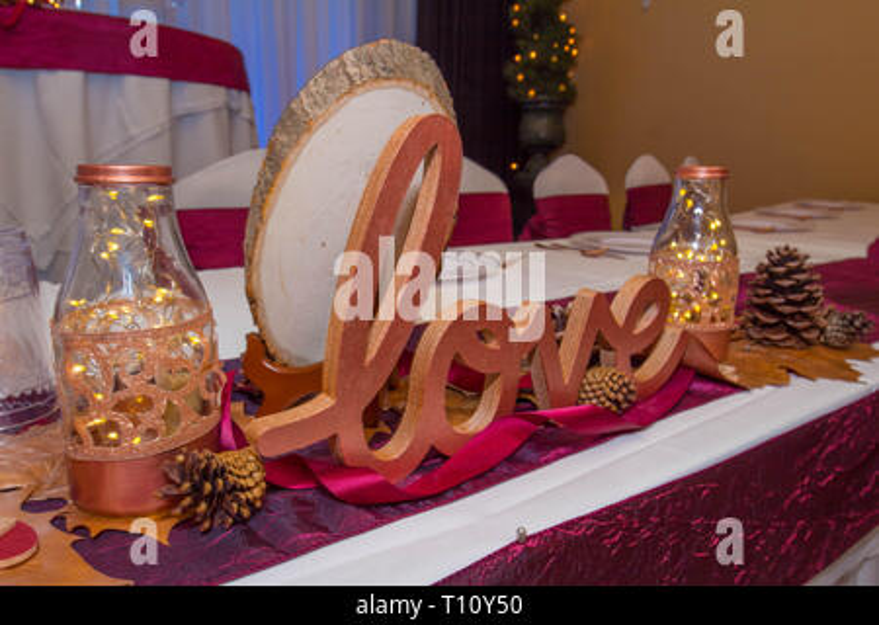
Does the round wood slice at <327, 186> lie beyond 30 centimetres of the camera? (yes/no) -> yes
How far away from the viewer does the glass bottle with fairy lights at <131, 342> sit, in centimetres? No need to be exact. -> about 44 centimetres
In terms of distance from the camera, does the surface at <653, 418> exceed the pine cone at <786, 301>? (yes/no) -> no
